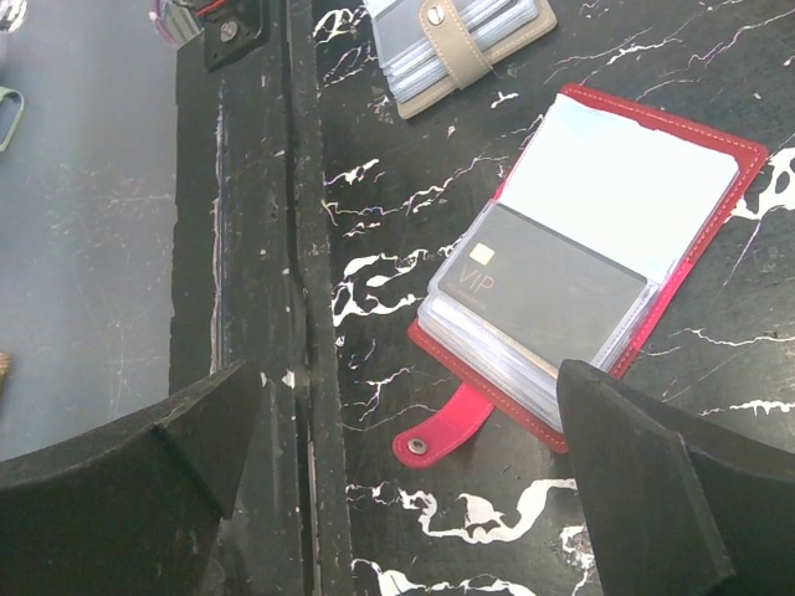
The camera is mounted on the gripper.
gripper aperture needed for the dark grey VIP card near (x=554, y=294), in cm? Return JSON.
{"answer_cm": 5.2}
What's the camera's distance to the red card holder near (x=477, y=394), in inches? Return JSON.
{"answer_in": 10.6}
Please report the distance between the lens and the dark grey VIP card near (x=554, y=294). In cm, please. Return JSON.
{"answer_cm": 24.4}
